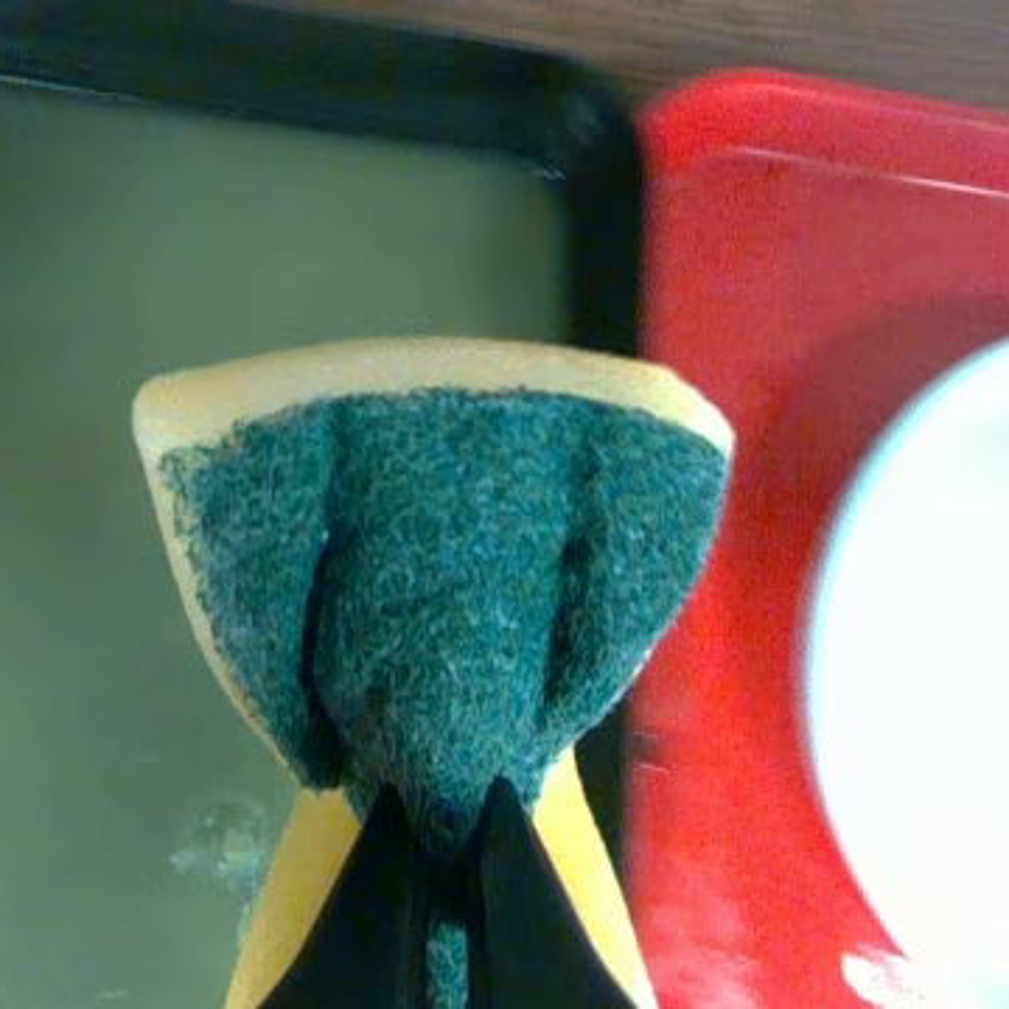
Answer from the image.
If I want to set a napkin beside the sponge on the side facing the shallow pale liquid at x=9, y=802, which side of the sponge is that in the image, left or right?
Left
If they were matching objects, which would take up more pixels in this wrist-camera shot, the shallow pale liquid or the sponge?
The sponge
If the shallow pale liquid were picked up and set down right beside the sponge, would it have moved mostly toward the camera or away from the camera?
Toward the camera
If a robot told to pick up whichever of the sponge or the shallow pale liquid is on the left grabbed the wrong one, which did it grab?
The sponge
